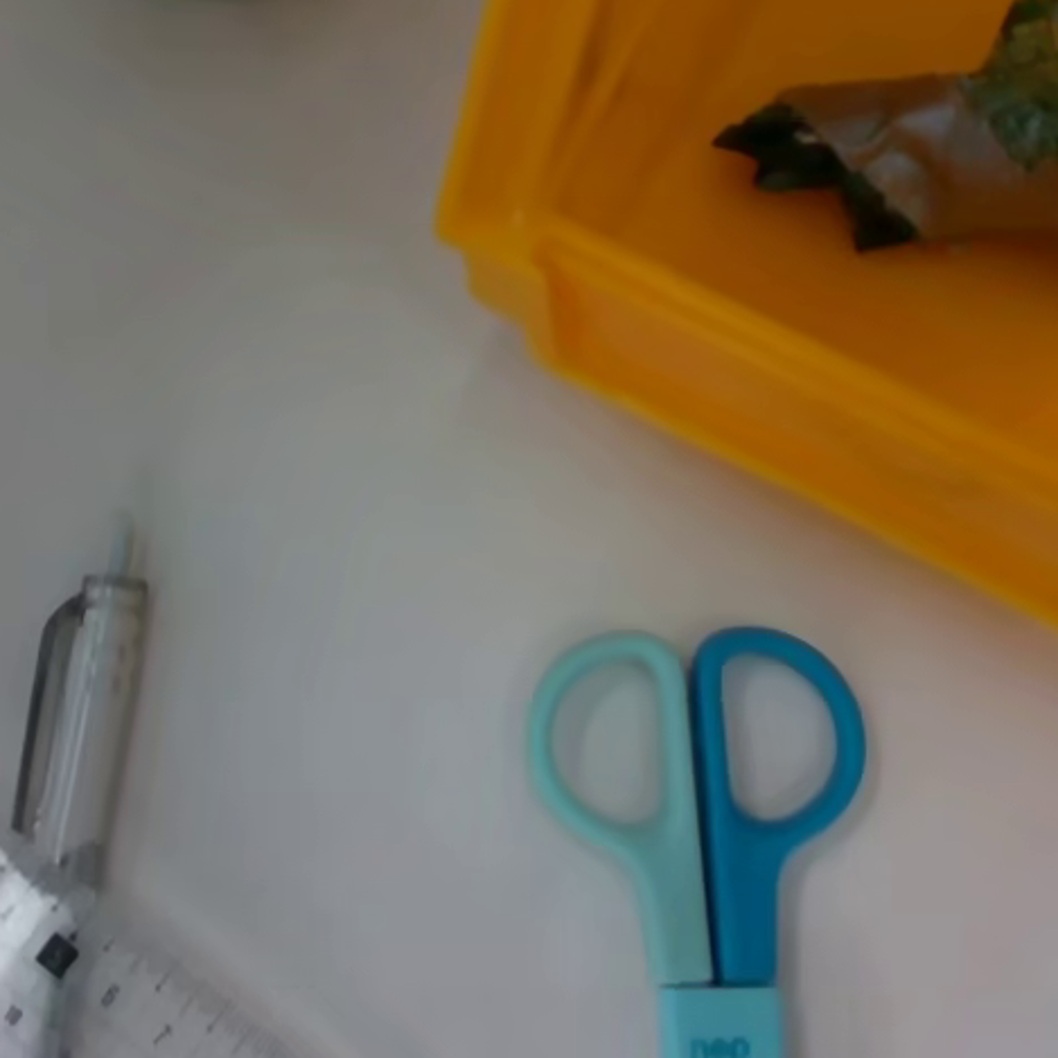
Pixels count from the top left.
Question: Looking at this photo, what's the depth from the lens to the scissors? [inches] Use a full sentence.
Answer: From the viewpoint of this photo, the scissors are 8.6in away.

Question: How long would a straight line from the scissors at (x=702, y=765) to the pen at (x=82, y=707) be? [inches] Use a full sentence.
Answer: The straight-line distance between the scissors and the pen is 4.0in.

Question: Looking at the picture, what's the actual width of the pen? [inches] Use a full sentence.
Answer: The width of the pen is 0.7in.

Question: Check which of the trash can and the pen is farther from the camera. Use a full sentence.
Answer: Measured from the camera, the farther of the trash can and the pen is the pen.

